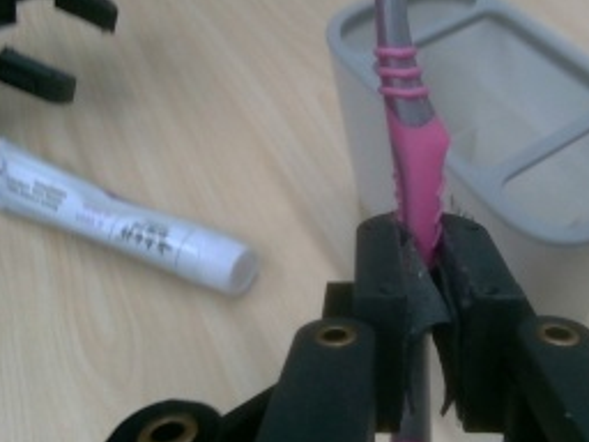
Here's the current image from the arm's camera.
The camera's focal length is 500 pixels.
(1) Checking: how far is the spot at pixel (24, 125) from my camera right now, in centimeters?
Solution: Around 39.7 cm.
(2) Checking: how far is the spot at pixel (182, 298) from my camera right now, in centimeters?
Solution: Around 28.6 cm.
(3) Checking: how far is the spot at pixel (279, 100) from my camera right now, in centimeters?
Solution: Around 36.8 cm.
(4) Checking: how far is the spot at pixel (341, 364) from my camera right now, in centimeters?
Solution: Around 6.5 cm.
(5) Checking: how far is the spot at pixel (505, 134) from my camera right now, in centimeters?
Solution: Around 24.5 cm.
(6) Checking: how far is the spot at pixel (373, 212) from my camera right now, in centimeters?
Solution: Around 28.7 cm.
